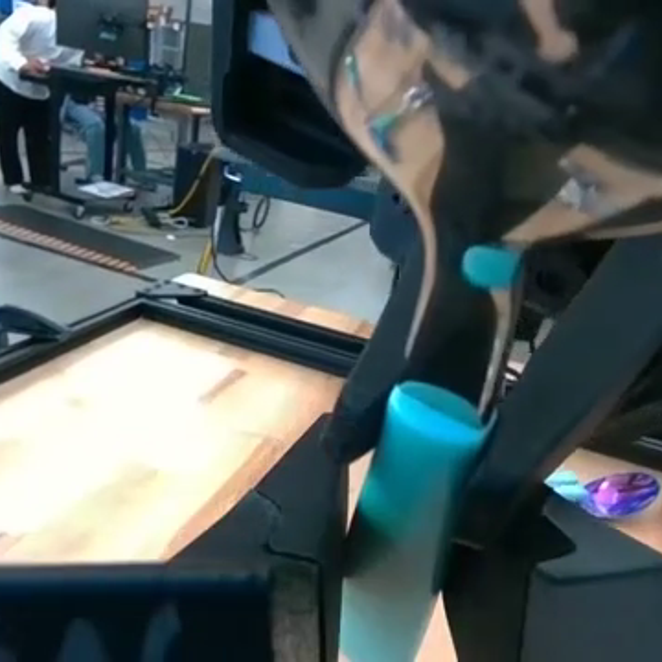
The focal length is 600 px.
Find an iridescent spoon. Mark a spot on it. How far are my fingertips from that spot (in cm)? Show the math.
Where the fingertips would meet: pixel (385, 440), depth: about 11.0 cm
Iridescent spoon: pixel (626, 493), depth: about 46.1 cm
Forward = object depth - fingertip depth = 46.1 - 11.0 = 35.1 cm
Right of the fingertips: about 22.0 cm
Down from the fingertips: about 10.3 cm
Total distance = sqrt(forward^2 + right^2 + down^2) = sqrt(35.1^2 + 22.0^2 + 10.3^2) = 42.7 cm
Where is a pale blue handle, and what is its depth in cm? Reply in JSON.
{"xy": [433, 431], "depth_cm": 7.7}
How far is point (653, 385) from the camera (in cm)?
10.7
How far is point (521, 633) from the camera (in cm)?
6.1
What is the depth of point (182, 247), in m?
3.66
